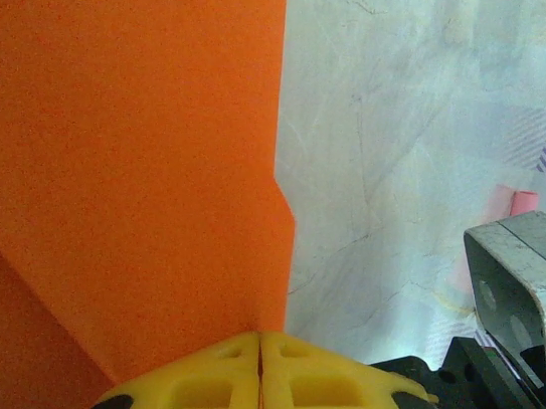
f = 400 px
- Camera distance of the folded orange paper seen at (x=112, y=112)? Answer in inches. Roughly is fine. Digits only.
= 2
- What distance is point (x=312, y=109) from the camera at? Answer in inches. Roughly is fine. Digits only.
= 4
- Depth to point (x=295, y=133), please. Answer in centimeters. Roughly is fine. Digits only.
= 10
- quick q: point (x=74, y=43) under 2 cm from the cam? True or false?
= false
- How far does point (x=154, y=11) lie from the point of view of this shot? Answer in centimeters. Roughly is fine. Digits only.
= 6
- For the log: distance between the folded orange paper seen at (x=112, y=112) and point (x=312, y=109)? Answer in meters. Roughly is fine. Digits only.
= 0.06
